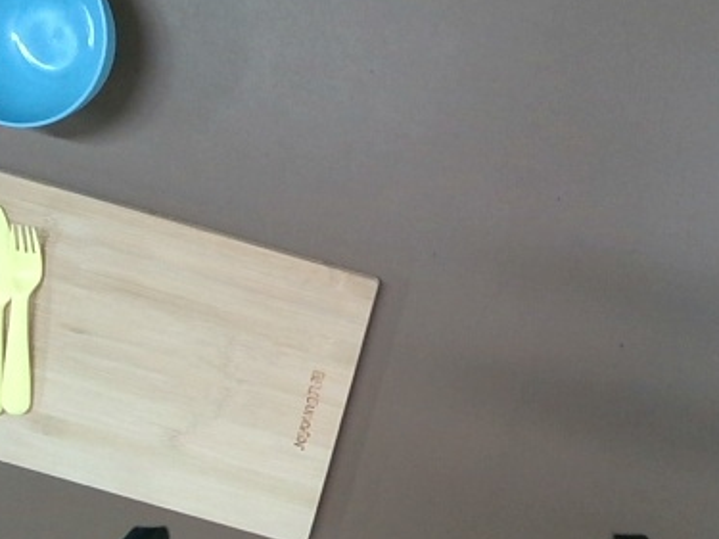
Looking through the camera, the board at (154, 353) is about 0.613 m away.
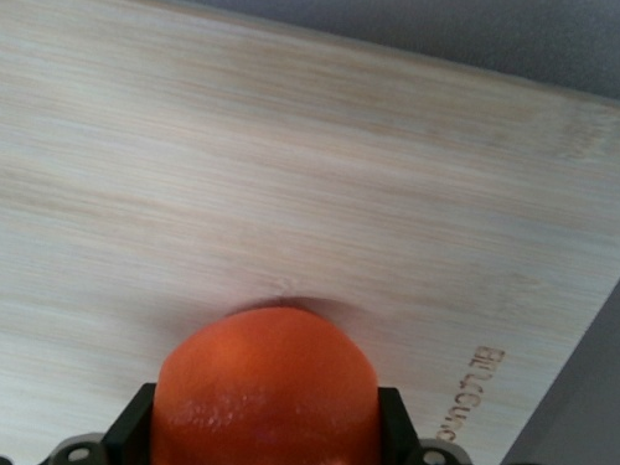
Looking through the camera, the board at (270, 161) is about 0.139 m away.
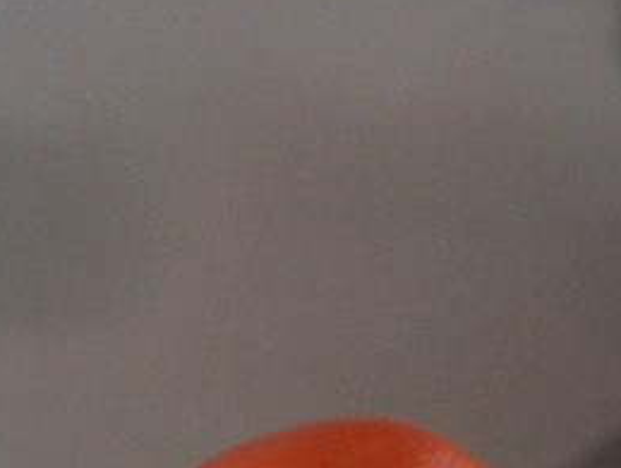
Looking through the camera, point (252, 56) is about 0.327 m away.
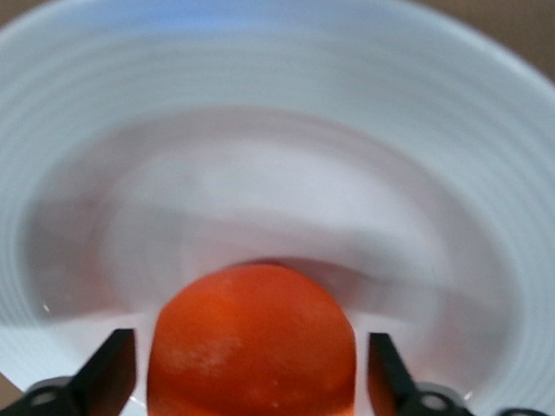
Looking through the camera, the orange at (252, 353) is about 0.128 m away.
